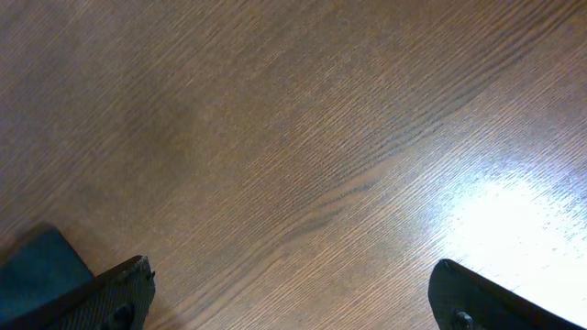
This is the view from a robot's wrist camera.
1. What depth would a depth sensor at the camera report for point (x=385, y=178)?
Estimated at 25.5 centimetres.
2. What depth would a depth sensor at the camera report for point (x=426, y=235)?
Estimated at 25.7 centimetres.
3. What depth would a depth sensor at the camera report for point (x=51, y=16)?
Estimated at 25.9 centimetres.
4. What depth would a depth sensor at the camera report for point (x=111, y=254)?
Estimated at 27.2 centimetres.
